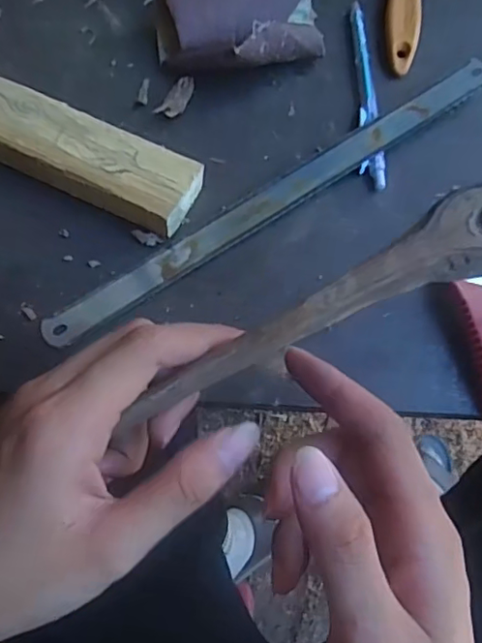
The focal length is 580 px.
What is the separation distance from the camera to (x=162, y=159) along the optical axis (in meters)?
0.330

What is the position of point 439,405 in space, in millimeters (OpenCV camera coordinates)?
(105, 45, 303)

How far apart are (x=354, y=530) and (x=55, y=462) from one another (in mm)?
103

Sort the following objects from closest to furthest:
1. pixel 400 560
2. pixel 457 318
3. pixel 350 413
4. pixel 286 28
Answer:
1. pixel 400 560
2. pixel 350 413
3. pixel 457 318
4. pixel 286 28

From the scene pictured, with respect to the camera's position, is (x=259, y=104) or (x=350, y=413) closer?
(x=350, y=413)

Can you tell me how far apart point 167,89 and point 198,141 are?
44 mm

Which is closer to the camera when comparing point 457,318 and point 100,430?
point 100,430

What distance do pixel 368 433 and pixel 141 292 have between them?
0.151 meters

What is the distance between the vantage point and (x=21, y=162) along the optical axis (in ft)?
1.078

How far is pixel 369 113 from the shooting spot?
368mm

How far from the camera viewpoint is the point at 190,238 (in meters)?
0.328

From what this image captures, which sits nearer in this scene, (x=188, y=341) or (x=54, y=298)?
(x=188, y=341)

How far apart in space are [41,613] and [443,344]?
0.230m

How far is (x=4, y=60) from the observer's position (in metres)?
0.380

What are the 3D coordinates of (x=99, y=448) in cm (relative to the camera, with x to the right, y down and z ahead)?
(-5.1, 4.6, 20.2)

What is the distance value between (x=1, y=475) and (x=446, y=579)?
15.8cm

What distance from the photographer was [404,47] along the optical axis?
38.8 cm

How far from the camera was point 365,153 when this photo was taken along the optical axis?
0.353 metres

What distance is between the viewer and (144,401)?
219 millimetres

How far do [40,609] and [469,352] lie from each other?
23.3cm

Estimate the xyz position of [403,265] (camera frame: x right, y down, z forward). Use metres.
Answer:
(0.057, -0.019, 0.207)

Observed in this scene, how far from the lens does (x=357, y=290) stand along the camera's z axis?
0.209 m

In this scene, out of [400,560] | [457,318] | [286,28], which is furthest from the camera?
[286,28]
